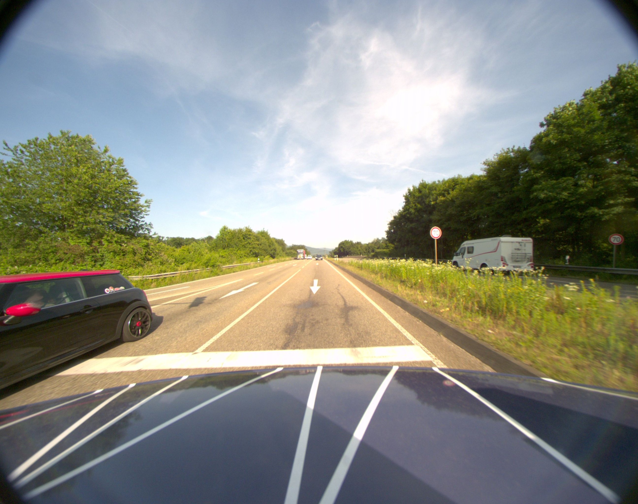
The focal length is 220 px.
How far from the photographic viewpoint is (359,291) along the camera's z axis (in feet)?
31.0

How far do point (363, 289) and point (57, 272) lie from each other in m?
16.3

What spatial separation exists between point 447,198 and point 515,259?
17920 millimetres

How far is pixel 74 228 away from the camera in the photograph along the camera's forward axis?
1466 cm

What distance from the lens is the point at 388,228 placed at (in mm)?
56406

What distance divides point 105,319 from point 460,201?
32278 millimetres

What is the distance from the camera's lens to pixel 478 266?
54.8ft

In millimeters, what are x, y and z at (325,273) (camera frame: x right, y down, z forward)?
(391, 1570, 18463)

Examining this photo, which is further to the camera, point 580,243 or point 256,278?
point 580,243

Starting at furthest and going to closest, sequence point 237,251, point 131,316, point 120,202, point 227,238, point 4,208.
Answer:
point 227,238
point 237,251
point 120,202
point 4,208
point 131,316

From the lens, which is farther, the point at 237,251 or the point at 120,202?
the point at 237,251

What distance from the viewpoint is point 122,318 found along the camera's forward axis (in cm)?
401

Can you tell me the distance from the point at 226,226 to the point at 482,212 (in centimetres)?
4907

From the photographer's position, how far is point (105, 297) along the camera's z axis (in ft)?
13.9

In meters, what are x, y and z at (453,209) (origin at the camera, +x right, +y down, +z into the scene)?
(16.56, -5.59, 27.85)

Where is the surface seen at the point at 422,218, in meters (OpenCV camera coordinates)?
(18.15, -6.45, 39.85)

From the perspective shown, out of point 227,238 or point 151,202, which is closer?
point 151,202

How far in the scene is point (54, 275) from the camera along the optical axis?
39.8 feet

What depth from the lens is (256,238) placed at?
49.4 metres

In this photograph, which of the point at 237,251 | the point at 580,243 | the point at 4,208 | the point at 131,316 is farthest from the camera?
the point at 237,251

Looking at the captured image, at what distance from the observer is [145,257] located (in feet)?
56.6

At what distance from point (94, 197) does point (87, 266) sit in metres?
4.95

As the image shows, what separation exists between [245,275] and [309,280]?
30.1 ft
